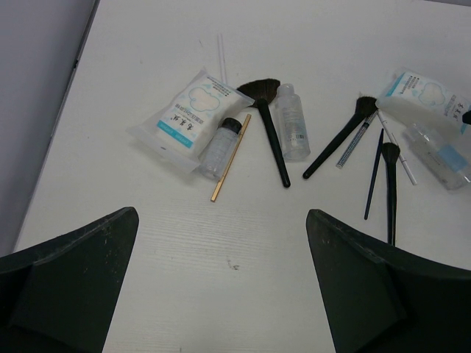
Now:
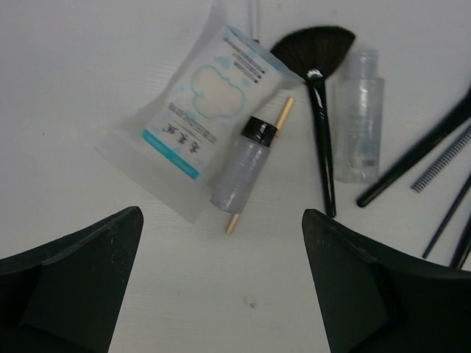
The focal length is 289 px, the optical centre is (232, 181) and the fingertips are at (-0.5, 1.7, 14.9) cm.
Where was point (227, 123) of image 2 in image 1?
[210, 113]
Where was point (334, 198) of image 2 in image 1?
[287, 173]
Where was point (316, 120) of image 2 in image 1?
[266, 126]
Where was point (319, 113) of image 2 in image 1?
[267, 120]
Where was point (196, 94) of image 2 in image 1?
[191, 100]
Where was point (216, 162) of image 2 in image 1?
[204, 139]
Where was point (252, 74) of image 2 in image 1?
[224, 92]
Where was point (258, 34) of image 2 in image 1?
[227, 85]
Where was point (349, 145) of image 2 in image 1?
[287, 129]
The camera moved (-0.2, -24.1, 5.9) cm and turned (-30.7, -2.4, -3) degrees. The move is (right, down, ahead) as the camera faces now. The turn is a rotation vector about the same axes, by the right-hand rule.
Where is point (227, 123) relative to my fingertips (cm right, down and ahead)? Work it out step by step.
Same point in image 1: (210, 113)
Lens distortion: small
Without the rotation = (210, 113) rotated by (30.7, 2.4, 3) degrees = (227, -98)
Shift in y = -98 - 123 = -221 px
Pixels from centre = -98 - 181 = -279 px
Depth = (focal length * move down - pixels from centre * move ahead) / shift = (289 * (-24.1) - (-279) * 5.9) / (-221) = (-6964.9 - (-1646.1)) / (-221) = -5318.8 / (-221) = 24.1 cm
Right of the camera = (x - centre x) * depth / focal length = (227 - 232) * 24.1 / 289 = -0.4 cm
Down from the camera = (y - centre y) * depth / focal length = (123 - 181) * 24.1 / 289 = -4.8 cm
From the fingertips = (right, down, depth) - fingertips = (-0.4, -4.8, 24.1) - (-0.5, 1.7, 14.9) = (0.1, -6.5, 9.2) cm
Between the fingers? no
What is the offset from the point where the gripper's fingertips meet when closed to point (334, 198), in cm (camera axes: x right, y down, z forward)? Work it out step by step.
Same point in image 1: (287, 173)
Lens distortion: small
Without the rotation = (287, 173) rotated by (30.7, 2.4, 3) degrees = (316, 2)
Shift in y = 2 - 198 = -196 px
Pixels from centre = 2 - 181 = -179 px
Depth = (focal length * move down - pixels from centre * move ahead) / shift = (289 * (-24.1) - (-179) * 5.9) / (-196) = (-6964.9 - (-1056.1)) / (-196) = -5908.8 / (-196) = 30.1 cm
Right of the camera ~ 10.7 cm
Down from the camera ~ 1.9 cm
From the fingertips = (right, down, depth) - fingertips = (10.7, 1.9, 30.1) - (-0.5, 1.7, 14.9) = (11.2, 0.2, 15.2) cm
Between the fingers? no
